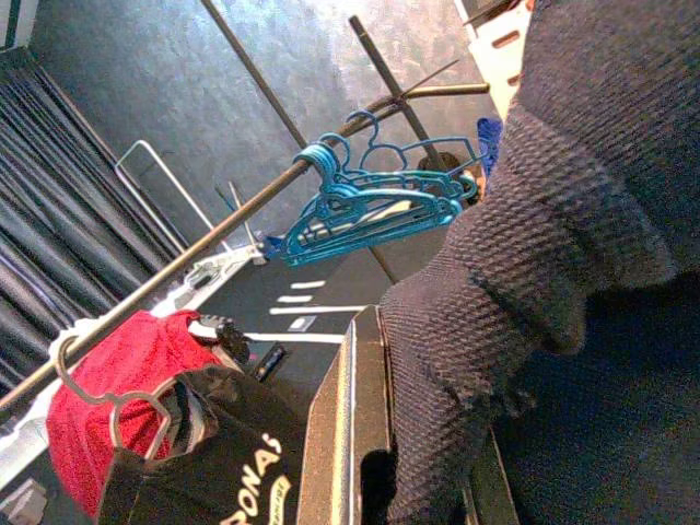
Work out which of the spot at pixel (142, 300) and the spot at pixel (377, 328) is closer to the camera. spot at pixel (377, 328)
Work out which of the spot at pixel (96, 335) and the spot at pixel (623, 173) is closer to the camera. spot at pixel (623, 173)
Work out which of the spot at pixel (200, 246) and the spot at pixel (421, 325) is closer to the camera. spot at pixel (421, 325)
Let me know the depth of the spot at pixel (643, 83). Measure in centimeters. 5.8
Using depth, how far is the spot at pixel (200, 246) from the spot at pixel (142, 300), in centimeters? 8.9
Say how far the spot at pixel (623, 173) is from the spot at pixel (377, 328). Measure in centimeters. 4.5
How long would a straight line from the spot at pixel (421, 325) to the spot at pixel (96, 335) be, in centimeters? 49.6
